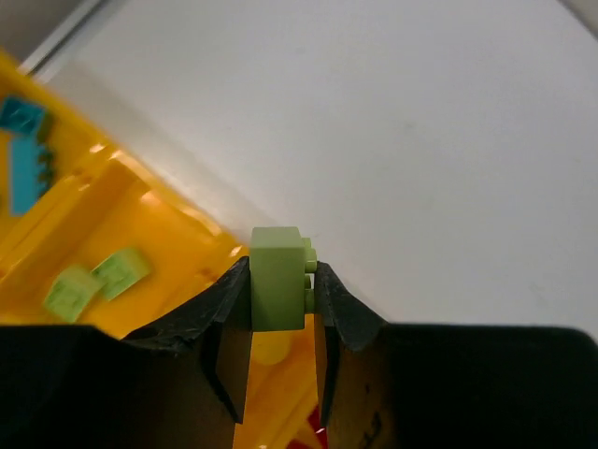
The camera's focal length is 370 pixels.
Relative to the camera, is the spot at <21, 229> farther off than the spot at <455, 213>? Reply YES or NO.
NO

How far away does the spot at <72, 157> sit from the point where this was shot? I need it in millimeters.
334 millimetres

The spot at <25, 286> — depth? I need it in millimeters.
292 millimetres

If you measured straight from the spot at <72, 157> to the spot at <456, 159> with a ruler, what would you get? I need it in millimeters.
397 millimetres

From this vantage point, how far off is the spot at <366, 131>? I need it in millimeters.
397 millimetres

Please determine how far apart the spot at <594, 194> and the spot at <21, 229> are. I need it in millimeters.
601 millimetres

